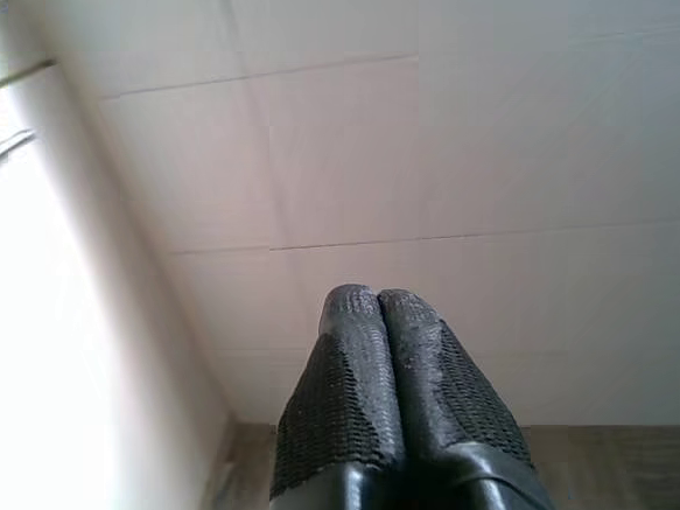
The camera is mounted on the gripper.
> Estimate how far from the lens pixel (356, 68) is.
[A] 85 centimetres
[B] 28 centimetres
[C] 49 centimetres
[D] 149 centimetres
[C]
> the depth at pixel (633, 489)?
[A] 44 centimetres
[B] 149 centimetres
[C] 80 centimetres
[C]
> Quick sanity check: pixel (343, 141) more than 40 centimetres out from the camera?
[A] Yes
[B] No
[A]
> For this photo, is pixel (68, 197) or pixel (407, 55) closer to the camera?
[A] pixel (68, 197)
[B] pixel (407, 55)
[B]
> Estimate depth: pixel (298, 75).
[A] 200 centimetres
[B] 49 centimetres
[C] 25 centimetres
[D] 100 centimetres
[B]
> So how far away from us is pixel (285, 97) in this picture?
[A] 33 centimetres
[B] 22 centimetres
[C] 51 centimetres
[C]
